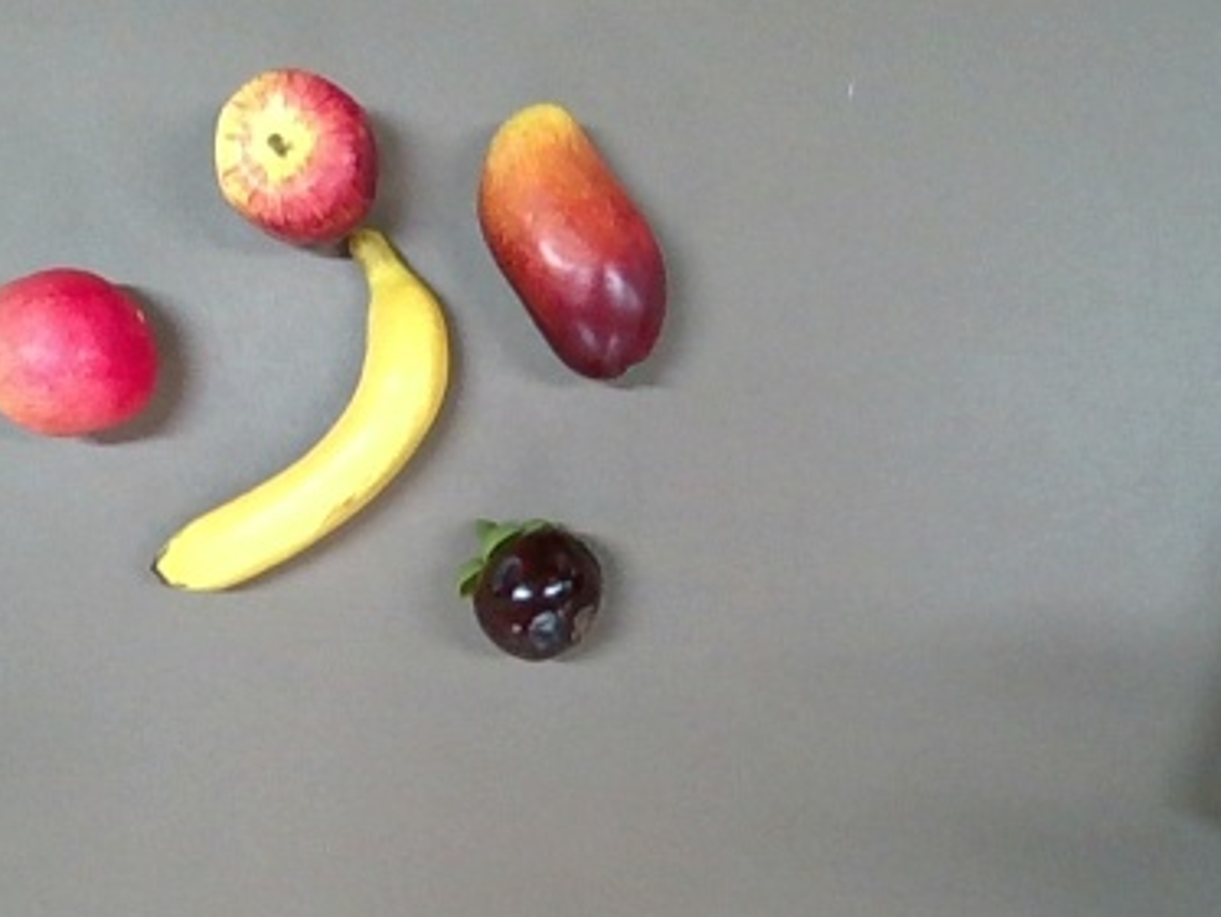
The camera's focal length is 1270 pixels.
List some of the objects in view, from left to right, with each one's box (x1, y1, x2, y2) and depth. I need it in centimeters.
yellow banana: [153, 228, 447, 591], 56.7 cm
red apple: [215, 69, 379, 248], 53.4 cm
red mango: [477, 104, 666, 379], 53.6 cm

